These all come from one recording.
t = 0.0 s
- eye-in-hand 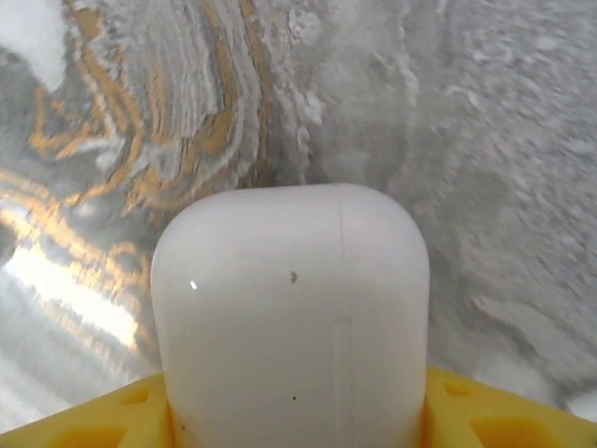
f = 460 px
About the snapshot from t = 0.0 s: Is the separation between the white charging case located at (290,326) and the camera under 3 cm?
No.
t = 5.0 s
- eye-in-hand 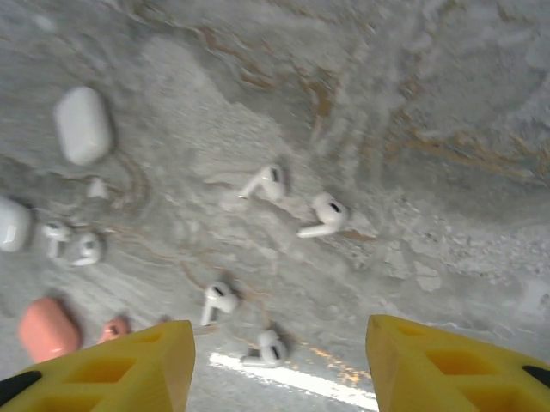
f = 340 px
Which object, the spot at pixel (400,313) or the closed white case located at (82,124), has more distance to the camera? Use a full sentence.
Between the spot at pixel (400,313) and the closed white case located at (82,124), the greater distance from the camera belongs to the closed white case located at (82,124).
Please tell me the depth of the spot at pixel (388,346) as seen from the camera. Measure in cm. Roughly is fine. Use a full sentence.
The distance between the lens and the spot at pixel (388,346) is 8 cm.
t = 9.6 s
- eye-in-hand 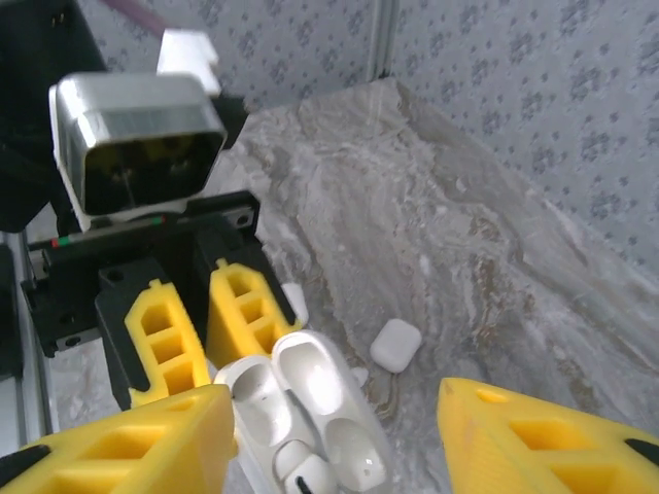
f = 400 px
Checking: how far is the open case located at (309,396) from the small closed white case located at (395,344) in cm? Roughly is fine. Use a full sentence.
The segment joining the open case located at (309,396) and the small closed white case located at (395,344) has a length of 32 cm.
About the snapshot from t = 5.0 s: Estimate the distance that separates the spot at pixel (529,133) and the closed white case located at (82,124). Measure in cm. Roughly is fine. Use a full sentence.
The distance of the spot at pixel (529,133) from the closed white case located at (82,124) is about 29 cm.
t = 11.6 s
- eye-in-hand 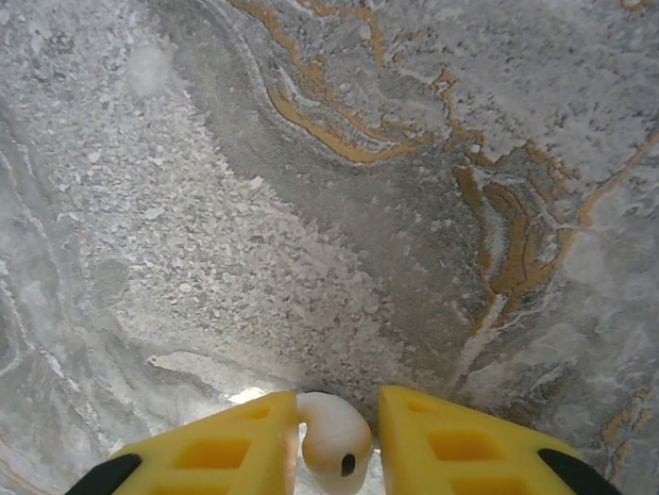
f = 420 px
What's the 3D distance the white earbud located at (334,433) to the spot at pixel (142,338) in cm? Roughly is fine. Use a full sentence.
The segment joining the white earbud located at (334,433) and the spot at pixel (142,338) has a length of 6 cm.
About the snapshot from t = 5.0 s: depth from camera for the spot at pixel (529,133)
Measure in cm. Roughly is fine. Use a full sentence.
The camera is separated from the spot at pixel (529,133) by 16 cm.
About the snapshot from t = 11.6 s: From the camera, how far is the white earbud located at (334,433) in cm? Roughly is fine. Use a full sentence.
The z-distance from the camera to the white earbud located at (334,433) is 9 cm.
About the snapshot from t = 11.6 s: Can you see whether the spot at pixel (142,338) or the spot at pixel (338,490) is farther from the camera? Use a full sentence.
Comparing the spot at pixel (142,338) with the spot at pixel (338,490), the object at greater depth is the spot at pixel (142,338).
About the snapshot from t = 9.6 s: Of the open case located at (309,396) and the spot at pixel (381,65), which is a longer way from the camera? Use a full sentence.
Between the open case located at (309,396) and the spot at pixel (381,65), the object deeper in the scene is the spot at pixel (381,65).
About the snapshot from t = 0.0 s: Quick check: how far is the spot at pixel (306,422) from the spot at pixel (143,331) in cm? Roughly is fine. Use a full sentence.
Between the spot at pixel (306,422) and the spot at pixel (143,331), the distance is 5 cm.
